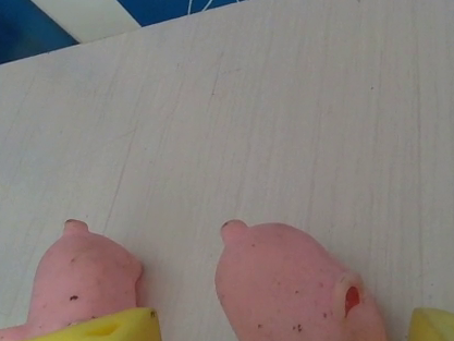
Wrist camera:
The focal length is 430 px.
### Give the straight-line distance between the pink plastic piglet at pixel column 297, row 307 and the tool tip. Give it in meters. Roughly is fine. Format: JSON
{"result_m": 0.01}

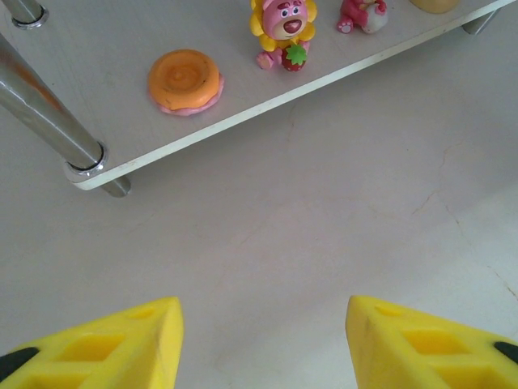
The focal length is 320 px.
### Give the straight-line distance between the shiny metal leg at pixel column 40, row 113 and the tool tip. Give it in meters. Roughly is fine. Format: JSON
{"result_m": 0.17}

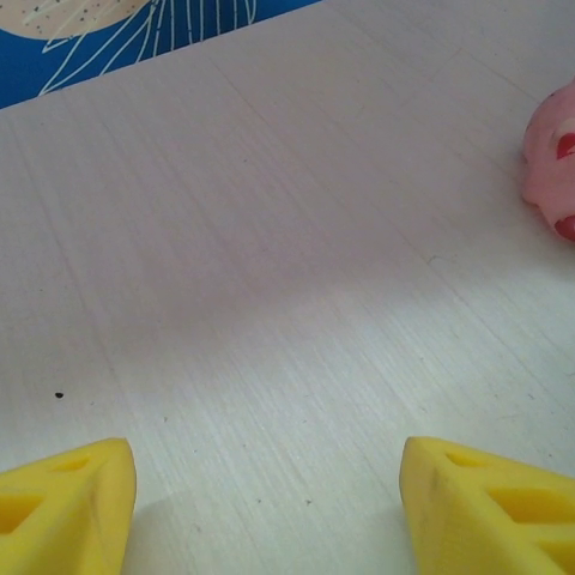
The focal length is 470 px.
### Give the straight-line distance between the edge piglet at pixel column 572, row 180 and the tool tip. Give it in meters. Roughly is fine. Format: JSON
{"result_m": 0.11}

